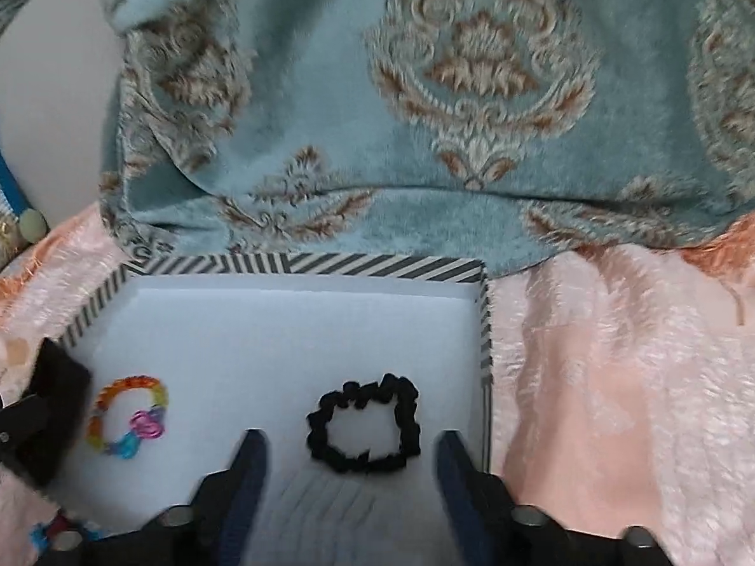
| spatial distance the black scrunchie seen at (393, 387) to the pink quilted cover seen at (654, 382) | 18.0 centimetres. |
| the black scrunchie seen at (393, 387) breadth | 5.9 centimetres. |
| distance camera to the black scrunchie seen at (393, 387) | 22.5 centimetres. |
